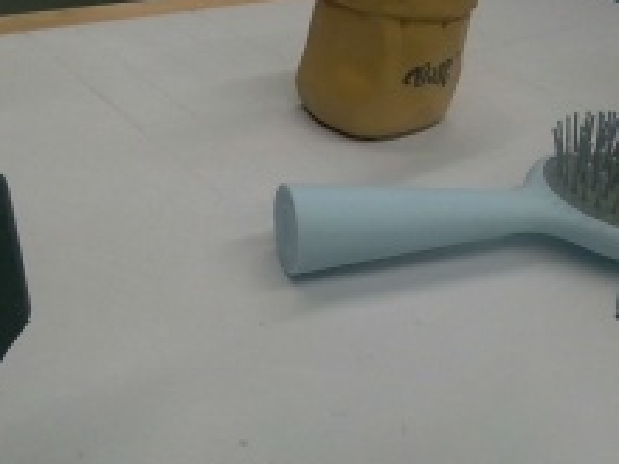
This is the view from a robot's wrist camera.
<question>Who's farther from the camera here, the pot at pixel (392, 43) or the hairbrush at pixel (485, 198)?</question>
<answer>the pot</answer>
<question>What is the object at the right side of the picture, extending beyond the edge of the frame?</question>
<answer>A hairbrush</answer>
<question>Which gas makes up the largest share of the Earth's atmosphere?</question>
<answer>Nitrogen</answer>
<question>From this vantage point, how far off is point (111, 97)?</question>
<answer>approx. 31.3 centimetres</answer>
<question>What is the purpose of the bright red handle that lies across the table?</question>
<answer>The handle lying on the table is pale blue, not bright red.</answer>
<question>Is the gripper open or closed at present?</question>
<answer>It is open.</answer>
